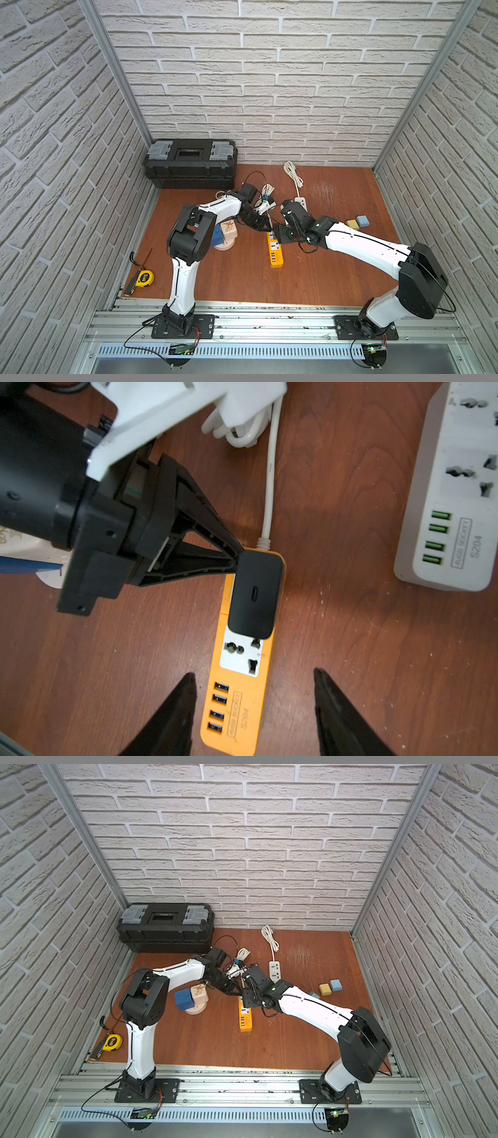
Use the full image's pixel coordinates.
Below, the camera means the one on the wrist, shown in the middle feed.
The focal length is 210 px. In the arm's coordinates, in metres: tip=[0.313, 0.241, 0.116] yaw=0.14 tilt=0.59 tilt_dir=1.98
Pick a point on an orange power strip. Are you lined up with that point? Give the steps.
Orange power strip: pixel (253, 706)
Where the gripper would land: (280, 637)
Offset right in the image ≈ -0.020 m
Offset up in the image ≈ -0.046 m
Image right, in the arm's axes = (cos(yaw), sin(yaw)) = (cos(0.14), sin(0.14)) = (0.990, 0.140)
Image up, in the arm's axes = (-sin(yaw), cos(yaw)) = (-0.140, 0.990)
Move = offset right × image right + offset up × image up = -0.020 × (0.990, 0.140) + (-0.046) × (-0.140, 0.990) = (-0.013, -0.048) m
Target = tip + move = (0.313, 0.241) + (-0.013, -0.048) = (0.300, 0.193) m
Distance to move = √((-0.013)² + (-0.048)²) = 0.050 m
Lined up (within 0.02 m)? 0.050 ≥ 0.02, so no
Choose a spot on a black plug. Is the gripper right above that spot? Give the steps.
Black plug: pixel (254, 597)
Where the gripper would land: (280, 637)
Offset right in the image ≈ -0.008 m
Offset up in the image ≈ 0.036 m
Image right, in the arm's axes = (cos(yaw), sin(yaw)) = (cos(0.14), sin(0.14)) = (0.990, 0.140)
Image up, in the arm's axes = (-sin(yaw), cos(yaw)) = (-0.140, 0.990)
Move = offset right × image right + offset up × image up = -0.008 × (0.990, 0.140) + 0.036 × (-0.140, 0.990) = (-0.013, 0.035) m
Target = tip + move = (0.313, 0.241) + (-0.013, 0.035) = (0.300, 0.276) m
Distance to move = √((-0.013)² + 0.035²) = 0.037 m
Lined up (within 0.02 m)? 0.037 ≥ 0.02, so no
